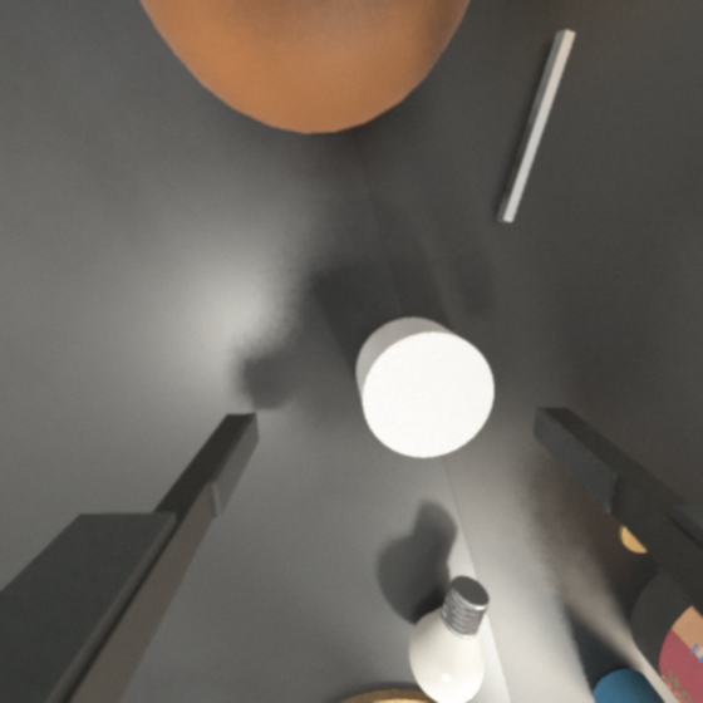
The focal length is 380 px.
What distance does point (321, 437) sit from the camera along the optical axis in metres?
0.133

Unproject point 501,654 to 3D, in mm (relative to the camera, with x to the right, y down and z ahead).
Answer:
(64, 130, 163)

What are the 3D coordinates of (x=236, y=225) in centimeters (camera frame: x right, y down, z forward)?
(-3.4, -3.8, 11.4)

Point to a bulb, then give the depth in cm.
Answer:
(451, 644), 13.2 cm

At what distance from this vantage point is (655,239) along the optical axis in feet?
0.401

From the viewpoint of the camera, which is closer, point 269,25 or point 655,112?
point 269,25

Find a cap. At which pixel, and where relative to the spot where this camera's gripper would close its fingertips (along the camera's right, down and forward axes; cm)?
(423, 387), offset (0.7, -1.1, -0.8)

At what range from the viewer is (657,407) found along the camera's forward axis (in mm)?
138

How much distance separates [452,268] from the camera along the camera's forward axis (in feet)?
0.395

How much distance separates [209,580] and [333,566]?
1.87 inches

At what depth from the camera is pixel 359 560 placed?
0.147 m

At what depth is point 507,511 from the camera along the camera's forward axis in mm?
145

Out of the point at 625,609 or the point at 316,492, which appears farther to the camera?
the point at 625,609

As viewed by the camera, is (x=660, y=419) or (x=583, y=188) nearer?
(x=583, y=188)

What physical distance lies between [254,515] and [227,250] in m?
0.094

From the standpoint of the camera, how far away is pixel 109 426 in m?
0.127

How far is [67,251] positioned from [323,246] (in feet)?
0.249

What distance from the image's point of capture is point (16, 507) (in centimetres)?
13.2

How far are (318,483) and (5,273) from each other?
0.388ft
